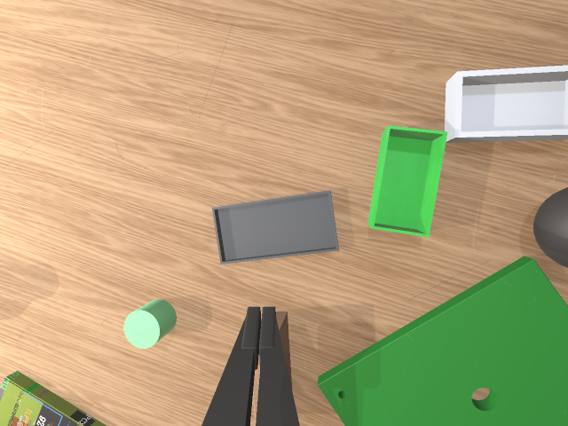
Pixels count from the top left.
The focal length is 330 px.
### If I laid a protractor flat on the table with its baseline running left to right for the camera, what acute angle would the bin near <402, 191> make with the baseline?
~82 degrees

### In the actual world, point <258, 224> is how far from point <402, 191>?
~11.7 cm

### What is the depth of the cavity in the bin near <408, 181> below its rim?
~2.9 cm

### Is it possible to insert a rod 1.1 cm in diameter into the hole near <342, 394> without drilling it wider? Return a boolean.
false

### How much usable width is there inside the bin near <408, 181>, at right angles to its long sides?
~3.5 cm

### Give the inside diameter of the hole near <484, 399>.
~1.8 cm

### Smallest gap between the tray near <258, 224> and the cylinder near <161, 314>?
~6.4 cm

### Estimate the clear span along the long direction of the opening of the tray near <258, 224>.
~9.4 cm

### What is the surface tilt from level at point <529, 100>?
~0 degrees

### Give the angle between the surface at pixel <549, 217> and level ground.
~76 degrees

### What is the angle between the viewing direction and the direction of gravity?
~10 degrees

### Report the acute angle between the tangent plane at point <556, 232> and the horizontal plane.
~63 degrees

